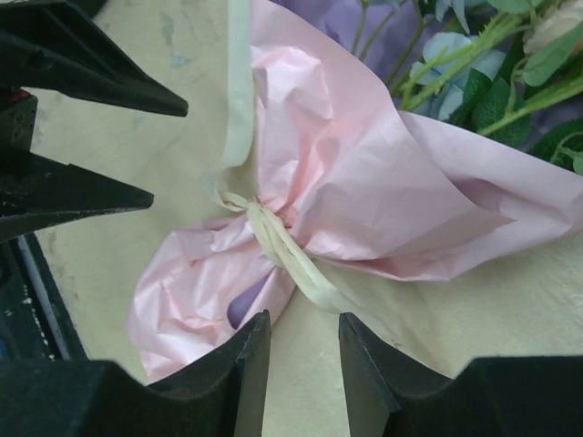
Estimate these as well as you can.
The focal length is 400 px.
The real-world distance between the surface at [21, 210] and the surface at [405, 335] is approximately 0.24 m.
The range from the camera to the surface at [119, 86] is 0.20 m.
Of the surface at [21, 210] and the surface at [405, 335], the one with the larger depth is the surface at [405, 335].
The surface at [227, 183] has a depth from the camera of 0.34 m.
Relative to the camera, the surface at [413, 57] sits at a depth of 0.28 m.
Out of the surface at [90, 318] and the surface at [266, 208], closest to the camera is the surface at [266, 208].
